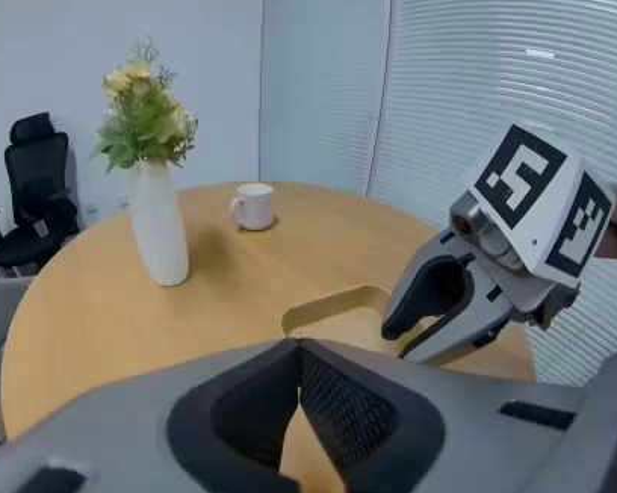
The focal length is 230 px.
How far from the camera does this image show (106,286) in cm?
31.8

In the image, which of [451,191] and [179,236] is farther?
[451,191]

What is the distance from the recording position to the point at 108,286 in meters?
0.319

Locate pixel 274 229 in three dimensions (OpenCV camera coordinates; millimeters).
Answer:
(-84, -43, 556)

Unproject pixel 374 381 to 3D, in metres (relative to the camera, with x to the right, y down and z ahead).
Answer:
(0.022, 0.044, 0.069)

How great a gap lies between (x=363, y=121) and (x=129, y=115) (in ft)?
2.966

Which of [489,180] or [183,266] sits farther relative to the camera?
[183,266]

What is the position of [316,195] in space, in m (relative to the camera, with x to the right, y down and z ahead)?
(0.030, -0.180, 0.795)

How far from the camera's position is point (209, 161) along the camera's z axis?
1.602 m

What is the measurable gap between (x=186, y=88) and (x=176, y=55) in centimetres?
25.9

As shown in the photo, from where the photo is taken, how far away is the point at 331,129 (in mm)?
1031

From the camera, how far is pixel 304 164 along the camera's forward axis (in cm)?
128.3

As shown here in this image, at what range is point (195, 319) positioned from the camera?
0.991ft

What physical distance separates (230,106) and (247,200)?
4.669 feet

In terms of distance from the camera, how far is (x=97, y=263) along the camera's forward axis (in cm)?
35.9

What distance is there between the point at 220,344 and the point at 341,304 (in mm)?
178

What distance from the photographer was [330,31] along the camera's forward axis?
818 millimetres

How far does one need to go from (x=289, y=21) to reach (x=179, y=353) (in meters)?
1.645

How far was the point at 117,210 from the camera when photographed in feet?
4.897

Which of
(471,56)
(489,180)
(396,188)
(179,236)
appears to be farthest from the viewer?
(396,188)

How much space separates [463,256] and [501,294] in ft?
0.157

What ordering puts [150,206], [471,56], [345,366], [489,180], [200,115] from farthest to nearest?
[200,115], [471,56], [150,206], [489,180], [345,366]

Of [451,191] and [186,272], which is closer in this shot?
[186,272]
